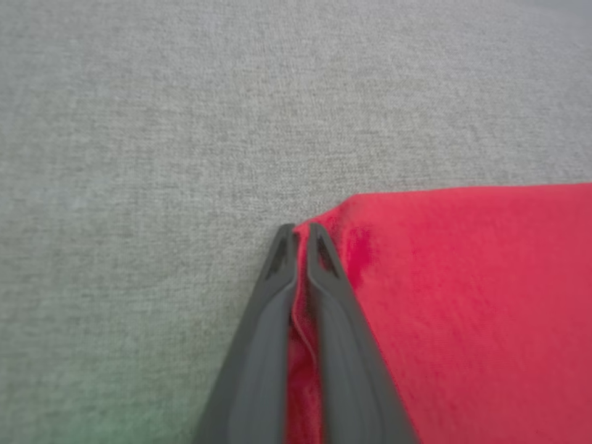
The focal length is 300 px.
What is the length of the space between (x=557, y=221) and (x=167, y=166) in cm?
14.5

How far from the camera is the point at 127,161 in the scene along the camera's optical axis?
98 mm

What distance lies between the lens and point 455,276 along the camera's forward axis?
0.322 ft

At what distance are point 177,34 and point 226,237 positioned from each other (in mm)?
91

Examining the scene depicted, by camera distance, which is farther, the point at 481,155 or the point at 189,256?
the point at 481,155

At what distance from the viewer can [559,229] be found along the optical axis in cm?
11.0

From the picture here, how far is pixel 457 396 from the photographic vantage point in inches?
3.33

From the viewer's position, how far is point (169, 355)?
8.1cm

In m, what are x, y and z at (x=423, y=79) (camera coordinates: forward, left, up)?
(0.130, -0.056, 0.063)

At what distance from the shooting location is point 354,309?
7.2cm

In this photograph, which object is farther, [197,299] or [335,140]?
[335,140]

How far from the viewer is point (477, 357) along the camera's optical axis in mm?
89

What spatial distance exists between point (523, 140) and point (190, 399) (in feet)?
0.511

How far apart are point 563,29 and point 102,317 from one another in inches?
11.01

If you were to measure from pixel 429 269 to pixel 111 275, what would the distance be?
96mm

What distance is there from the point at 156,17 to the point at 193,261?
4.24 inches

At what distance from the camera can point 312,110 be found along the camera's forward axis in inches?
4.52

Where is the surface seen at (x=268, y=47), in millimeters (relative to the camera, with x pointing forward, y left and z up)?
(125, 12, 74)

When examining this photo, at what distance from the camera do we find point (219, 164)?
0.102m

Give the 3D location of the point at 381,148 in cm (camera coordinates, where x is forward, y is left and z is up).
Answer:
(11.2, -3.2, 2.8)
